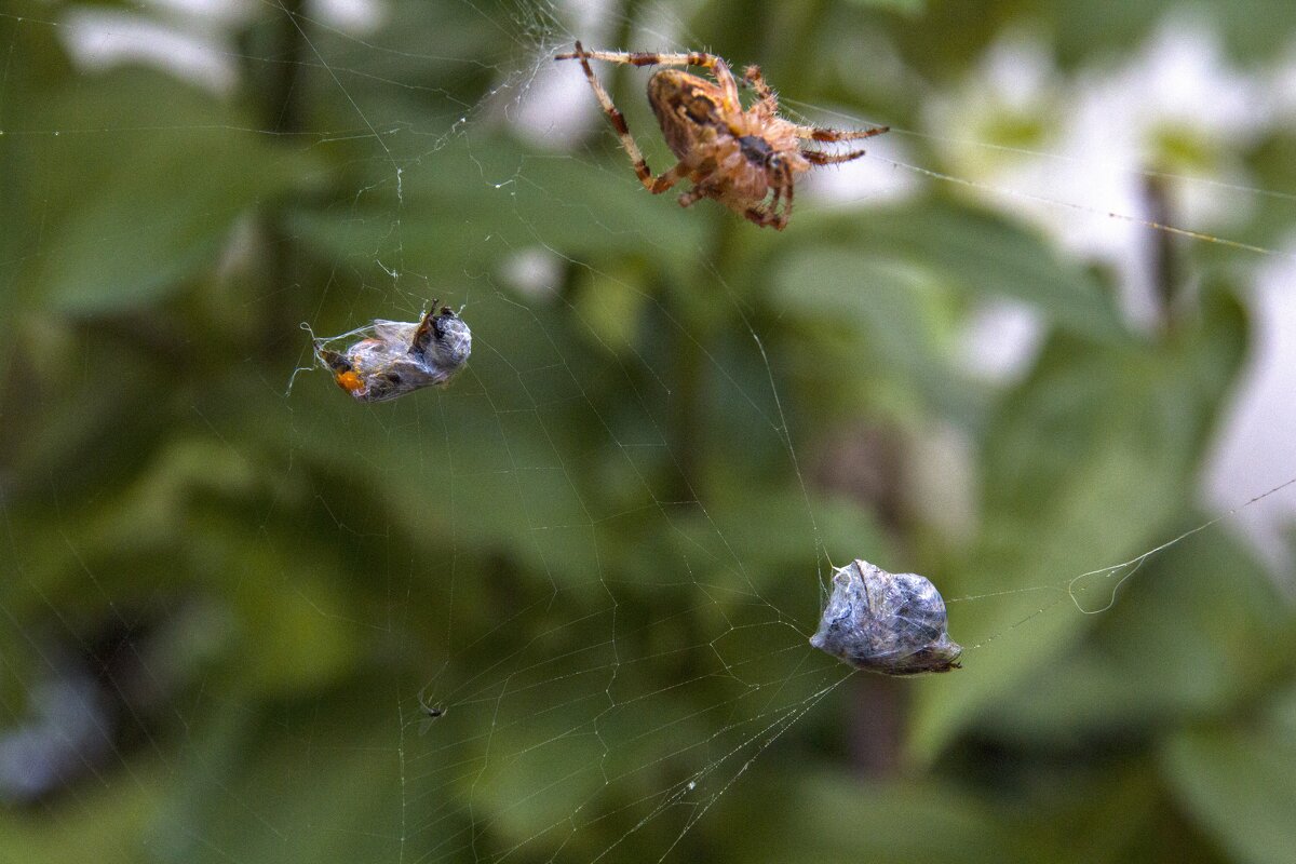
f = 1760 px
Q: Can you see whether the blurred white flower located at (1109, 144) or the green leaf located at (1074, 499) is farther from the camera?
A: blurred white flower
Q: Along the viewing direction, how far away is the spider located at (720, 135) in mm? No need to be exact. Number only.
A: 178
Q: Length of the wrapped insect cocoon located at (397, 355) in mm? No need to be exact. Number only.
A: 13
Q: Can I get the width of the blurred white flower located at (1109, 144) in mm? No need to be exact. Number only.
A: 51
